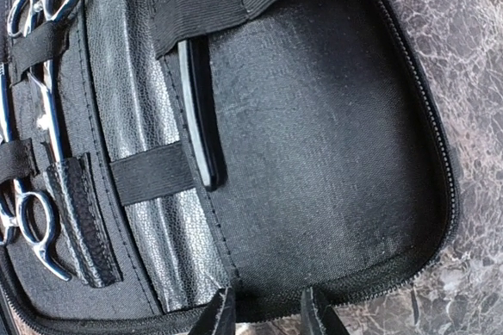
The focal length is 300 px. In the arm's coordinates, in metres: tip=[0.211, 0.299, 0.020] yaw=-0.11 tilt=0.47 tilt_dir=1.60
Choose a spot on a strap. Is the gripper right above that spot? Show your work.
Strap: at (208, 9)
Going straight down, the gripper lands at: (269, 293)
Error right in the picture ≈ -0.020 m
Error up in the picture ≈ 0.100 m
Picture right, in the arm's axes = (cos(yaw), sin(yaw)) = (cos(-0.11), sin(-0.11)) = (0.994, -0.110)
Picture up, in the arm's axes = (-sin(yaw), cos(yaw)) = (0.110, 0.994)
Move = error right * picture right + error up * picture up = -0.020 * (0.994, -0.110) + 0.100 * (0.110, 0.994) = (-0.009, 0.102) m
Goal = tip + move = (0.211, 0.299) + (-0.009, 0.102) = (0.202, 0.401) m
Distance to move = sqrt((-0.009)^2 + 0.102^2) = 0.102 m
Lined up (within 0.02 m)? 0.102 >= 0.02, so no
